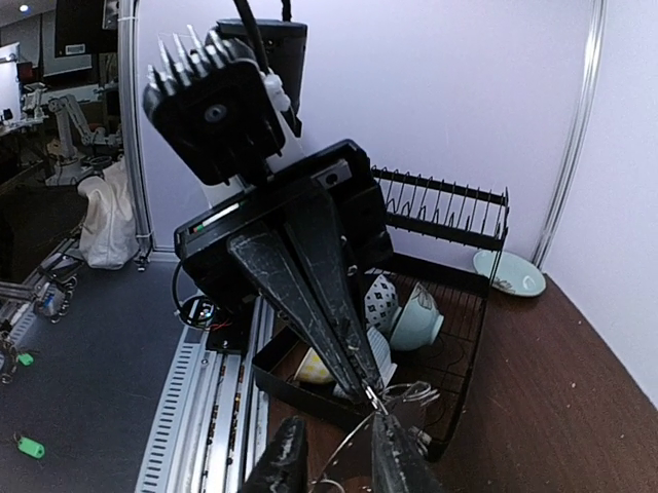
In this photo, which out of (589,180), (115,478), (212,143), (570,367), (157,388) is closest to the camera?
(212,143)

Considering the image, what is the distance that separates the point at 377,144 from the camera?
70.3 centimetres

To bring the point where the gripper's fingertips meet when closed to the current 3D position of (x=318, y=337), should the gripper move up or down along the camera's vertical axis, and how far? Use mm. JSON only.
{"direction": "up", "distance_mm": 22}

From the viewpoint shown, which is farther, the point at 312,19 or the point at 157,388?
the point at 312,19

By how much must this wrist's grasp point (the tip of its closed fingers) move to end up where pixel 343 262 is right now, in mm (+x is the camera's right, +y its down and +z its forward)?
(2, -48, 41)

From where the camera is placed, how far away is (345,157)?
0.161m

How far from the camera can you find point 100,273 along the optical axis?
0.656 meters

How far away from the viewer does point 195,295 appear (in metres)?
0.641

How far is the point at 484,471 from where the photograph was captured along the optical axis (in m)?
0.364

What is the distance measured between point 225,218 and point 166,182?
0.636m

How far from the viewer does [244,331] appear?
1.845 ft

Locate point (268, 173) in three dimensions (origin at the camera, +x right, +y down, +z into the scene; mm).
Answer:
(-30, -33, 161)

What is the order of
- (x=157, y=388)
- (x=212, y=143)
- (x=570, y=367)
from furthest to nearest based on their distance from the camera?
(x=570, y=367) → (x=157, y=388) → (x=212, y=143)

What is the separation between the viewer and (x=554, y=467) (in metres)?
0.354

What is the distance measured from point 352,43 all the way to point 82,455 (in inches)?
31.79

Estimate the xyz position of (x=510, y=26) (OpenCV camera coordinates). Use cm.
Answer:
(38.0, -46.7, 58.0)

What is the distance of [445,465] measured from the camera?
1.234 ft

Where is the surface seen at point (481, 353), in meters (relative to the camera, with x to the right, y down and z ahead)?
(0.264, 0.196, 0.563)

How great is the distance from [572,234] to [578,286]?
0.130 m

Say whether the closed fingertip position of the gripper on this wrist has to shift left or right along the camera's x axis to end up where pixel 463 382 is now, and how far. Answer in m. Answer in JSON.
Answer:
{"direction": "right", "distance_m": 0.198}

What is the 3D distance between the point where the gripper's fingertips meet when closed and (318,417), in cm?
38.8

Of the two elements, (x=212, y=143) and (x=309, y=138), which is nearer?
(x=212, y=143)

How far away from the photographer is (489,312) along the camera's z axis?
2.178 ft

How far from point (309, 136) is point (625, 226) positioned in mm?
703

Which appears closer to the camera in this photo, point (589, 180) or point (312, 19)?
point (312, 19)

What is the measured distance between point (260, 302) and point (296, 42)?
52.6 centimetres

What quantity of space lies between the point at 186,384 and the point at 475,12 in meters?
0.859
